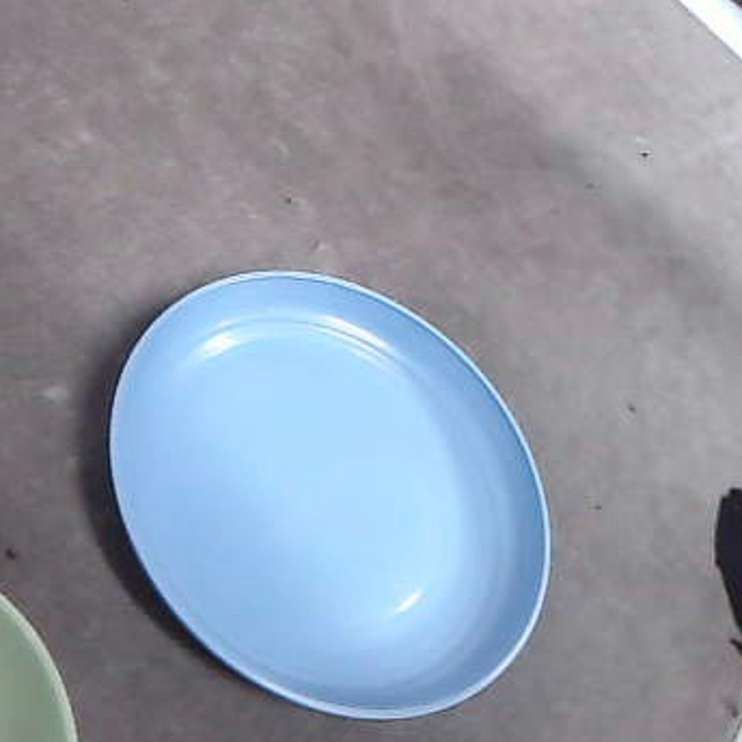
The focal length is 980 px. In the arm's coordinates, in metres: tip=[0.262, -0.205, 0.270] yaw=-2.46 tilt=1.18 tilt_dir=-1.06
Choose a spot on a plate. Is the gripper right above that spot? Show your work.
Plate: pixel (326, 492)
Spot straight below the gripper: below the picture
Error right in the picture ≈ 0.085 m
Error up in the picture ≈ 0.171 m
Picture right, in the arm's axes = (cos(yaw), sin(yaw)) = (cos(-2.46), sin(-2.46)) = (-0.777, -0.630)
Picture up, in the arm's axes = (-sin(yaw), cos(yaw)) = (0.630, -0.777)
Move = error right * picture right + error up * picture up = 0.085 * (-0.777, -0.630) + 0.171 * (0.630, -0.777) = (0.042, -0.186) m
Goal = tip + move = (0.262, -0.205) + (0.042, -0.186) = (0.304, -0.391) m
Length of the move = sqrt(0.042^2 + (-0.186)^2) = 0.191 m
Lined up (within 0.02 m)? 0.191 >= 0.02, so no
